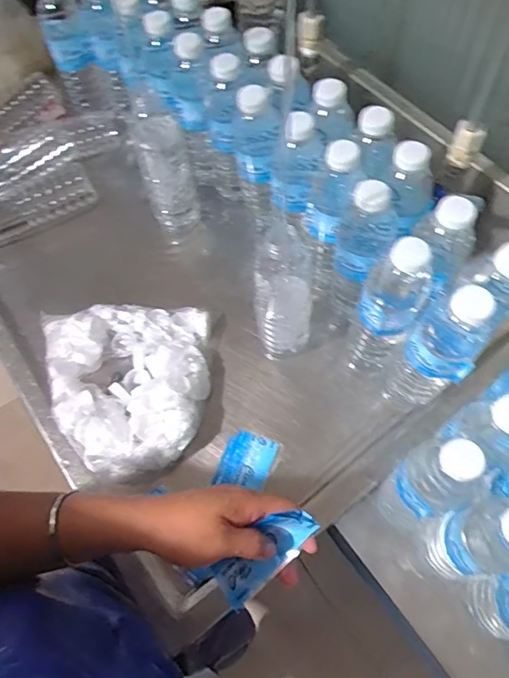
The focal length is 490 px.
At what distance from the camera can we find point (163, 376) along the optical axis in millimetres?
552

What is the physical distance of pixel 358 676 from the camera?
45.04 inches

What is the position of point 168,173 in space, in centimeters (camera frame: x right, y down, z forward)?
(-11.1, -21.5, 63.4)

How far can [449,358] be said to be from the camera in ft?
1.464

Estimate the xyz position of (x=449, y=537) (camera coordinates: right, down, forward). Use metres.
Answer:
(0.173, 0.176, 0.434)

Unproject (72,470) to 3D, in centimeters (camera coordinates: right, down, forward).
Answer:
(-21.0, 15.2, 56.9)

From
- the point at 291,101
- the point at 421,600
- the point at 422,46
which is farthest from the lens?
the point at 422,46

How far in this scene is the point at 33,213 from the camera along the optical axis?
2.384 feet

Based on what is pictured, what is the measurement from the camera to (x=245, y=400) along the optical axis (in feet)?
1.960

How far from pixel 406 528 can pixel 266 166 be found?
1.471 feet

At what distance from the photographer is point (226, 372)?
61.1cm

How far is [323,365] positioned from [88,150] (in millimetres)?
508

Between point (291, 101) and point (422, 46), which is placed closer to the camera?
point (291, 101)

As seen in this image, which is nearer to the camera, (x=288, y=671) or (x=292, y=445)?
(x=292, y=445)

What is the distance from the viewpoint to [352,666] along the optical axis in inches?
45.36

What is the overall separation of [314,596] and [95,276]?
95.9cm

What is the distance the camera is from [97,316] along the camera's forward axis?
2.056 ft

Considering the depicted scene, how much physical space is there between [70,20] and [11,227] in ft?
1.050

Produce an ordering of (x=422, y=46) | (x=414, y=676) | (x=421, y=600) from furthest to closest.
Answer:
(x=414, y=676) > (x=422, y=46) > (x=421, y=600)

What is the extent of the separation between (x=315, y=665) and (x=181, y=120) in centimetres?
121.3

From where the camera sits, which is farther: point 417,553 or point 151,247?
point 151,247

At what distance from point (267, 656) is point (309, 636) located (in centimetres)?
11.5

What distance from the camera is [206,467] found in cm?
56.9
